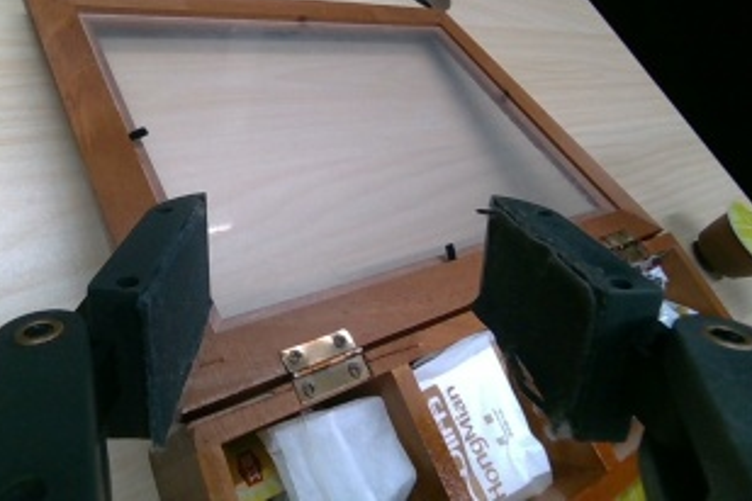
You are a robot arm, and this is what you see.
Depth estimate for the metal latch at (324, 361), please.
15.1 cm.
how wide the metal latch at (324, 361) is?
1.6 cm.
